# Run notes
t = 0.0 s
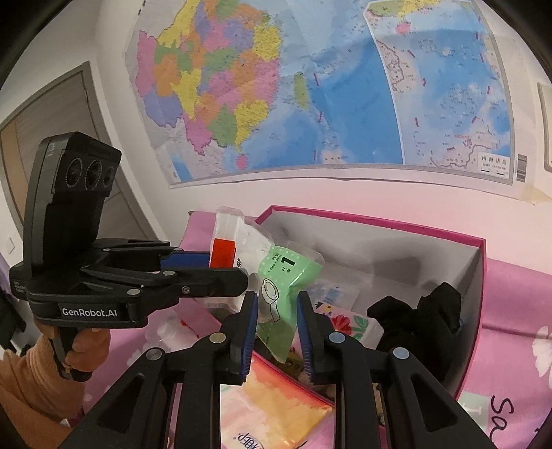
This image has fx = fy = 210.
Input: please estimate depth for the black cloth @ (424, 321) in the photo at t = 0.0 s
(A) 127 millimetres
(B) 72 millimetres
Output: (A)
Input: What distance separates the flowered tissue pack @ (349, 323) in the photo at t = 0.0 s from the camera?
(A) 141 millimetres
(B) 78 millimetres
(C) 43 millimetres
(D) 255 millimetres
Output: (A)
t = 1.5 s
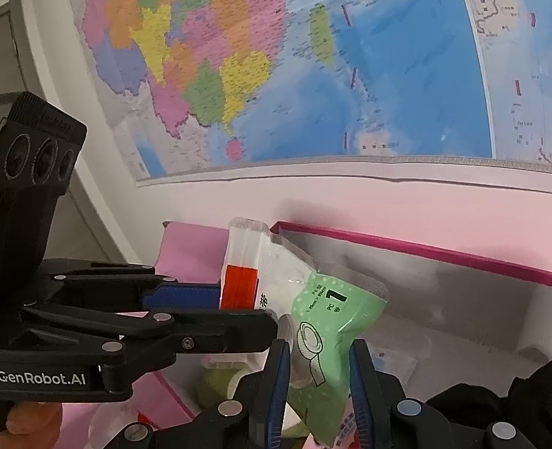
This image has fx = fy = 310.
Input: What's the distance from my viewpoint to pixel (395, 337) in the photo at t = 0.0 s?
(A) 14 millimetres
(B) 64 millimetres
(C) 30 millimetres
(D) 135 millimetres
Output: (D)
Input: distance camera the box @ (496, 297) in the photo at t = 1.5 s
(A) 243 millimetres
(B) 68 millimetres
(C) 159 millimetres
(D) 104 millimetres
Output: (C)
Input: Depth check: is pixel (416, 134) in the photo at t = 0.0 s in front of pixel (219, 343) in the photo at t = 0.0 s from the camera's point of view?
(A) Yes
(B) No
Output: (B)
